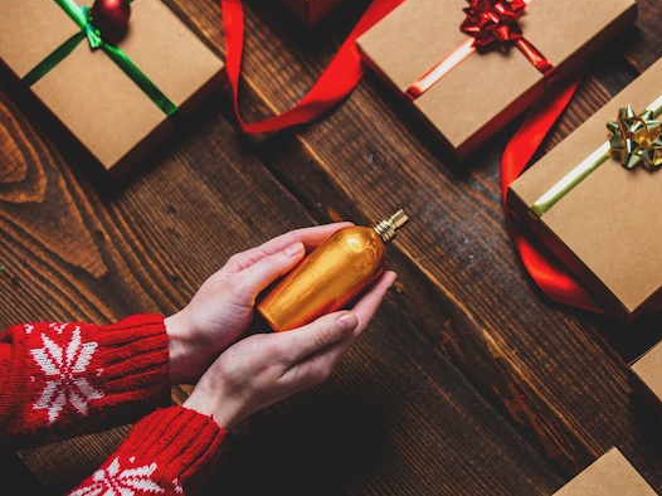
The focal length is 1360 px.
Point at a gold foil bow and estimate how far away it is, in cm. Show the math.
Location: (637, 139)
Endpoints: (618, 110), (658, 166)
Span in the image = sqrt((658 - 618)**2 + (166 - 110)**2) = 69 px
Actual span ~ 5.5 cm
Depth = focal length * actual span / span in the image = 1360 * 5.5 / 69 = 108.4 cm
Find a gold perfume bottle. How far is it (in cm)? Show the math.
Location: (330, 275)
Endpoints: (267, 321), (407, 215)
Span in the image = sqrt((407 - 267)**2 + (321 - 215)**2) = 176 px
Actual span ~ 13.2 cm
Depth = focal length * actual span / span in the image = 1360 * 13.2 / 176 = 102.0 cm
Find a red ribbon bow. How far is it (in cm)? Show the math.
Location: (493, 19)
Endpoints: (461, 29), (524, 8)
Span in the image = sqrt((524 - 461)**2 + (29 - 8)**2) = 66 px
Actual span ~ 5.4 cm
Depth = focal length * actual span / span in the image = 1360 * 5.4 / 66 = 111.3 cm
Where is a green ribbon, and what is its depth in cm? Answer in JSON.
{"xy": [650, 110], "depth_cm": 108.9}
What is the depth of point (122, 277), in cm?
115.1
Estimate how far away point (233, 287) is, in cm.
103.4
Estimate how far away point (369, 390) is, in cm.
113.2
